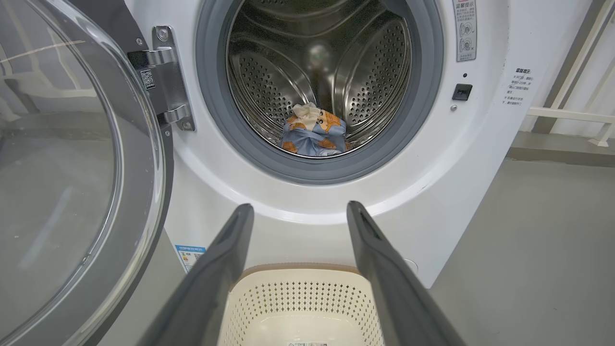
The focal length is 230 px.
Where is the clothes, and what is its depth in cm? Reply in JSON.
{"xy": [315, 132], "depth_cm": 46.1}
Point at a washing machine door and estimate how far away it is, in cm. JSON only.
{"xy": [81, 168], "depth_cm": 20.6}
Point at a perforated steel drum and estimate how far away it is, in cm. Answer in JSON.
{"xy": [375, 62], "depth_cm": 54.9}
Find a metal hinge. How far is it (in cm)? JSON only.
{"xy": [166, 81], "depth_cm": 28.4}
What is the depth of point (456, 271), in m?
0.571
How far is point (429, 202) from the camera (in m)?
0.384
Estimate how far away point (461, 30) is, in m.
0.263
